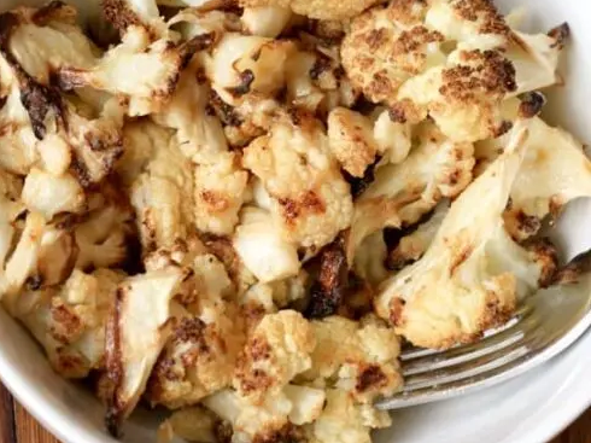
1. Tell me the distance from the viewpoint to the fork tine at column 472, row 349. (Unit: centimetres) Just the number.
46.4
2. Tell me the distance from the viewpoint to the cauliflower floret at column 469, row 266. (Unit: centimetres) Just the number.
45.5
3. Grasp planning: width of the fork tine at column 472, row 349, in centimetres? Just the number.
0.4
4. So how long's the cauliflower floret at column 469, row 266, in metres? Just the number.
0.056
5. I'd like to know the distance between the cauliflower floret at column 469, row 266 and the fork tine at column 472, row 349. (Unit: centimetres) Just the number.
2.2
